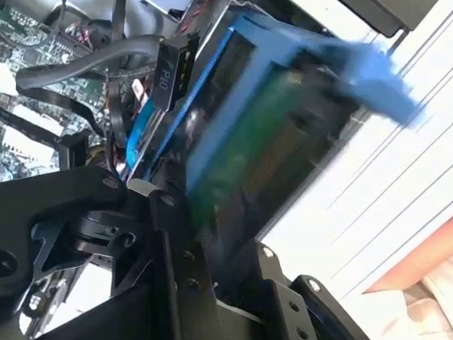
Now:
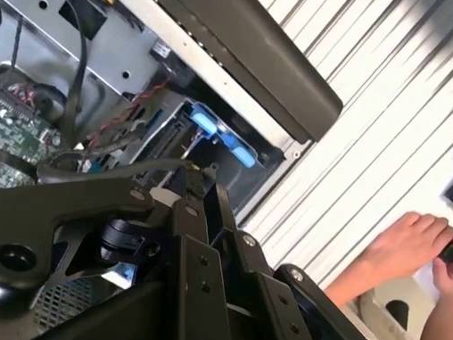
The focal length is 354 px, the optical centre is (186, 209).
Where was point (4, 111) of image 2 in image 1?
[65, 55]
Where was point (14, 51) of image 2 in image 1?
out of view
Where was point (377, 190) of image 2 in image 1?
out of view
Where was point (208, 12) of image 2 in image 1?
out of view
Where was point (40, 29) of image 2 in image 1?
out of view
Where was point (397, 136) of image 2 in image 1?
out of view
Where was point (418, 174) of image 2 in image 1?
out of view
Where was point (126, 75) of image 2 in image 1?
out of view
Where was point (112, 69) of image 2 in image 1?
out of view
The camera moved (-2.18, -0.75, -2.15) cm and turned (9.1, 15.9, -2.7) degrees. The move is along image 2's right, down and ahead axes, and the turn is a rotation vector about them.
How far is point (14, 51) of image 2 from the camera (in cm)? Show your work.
In image 1: out of view, so can't triangulate
Depth: about 28.3 cm
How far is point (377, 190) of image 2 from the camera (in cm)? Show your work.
In image 1: out of view, so can't triangulate
Depth: about 44.4 cm
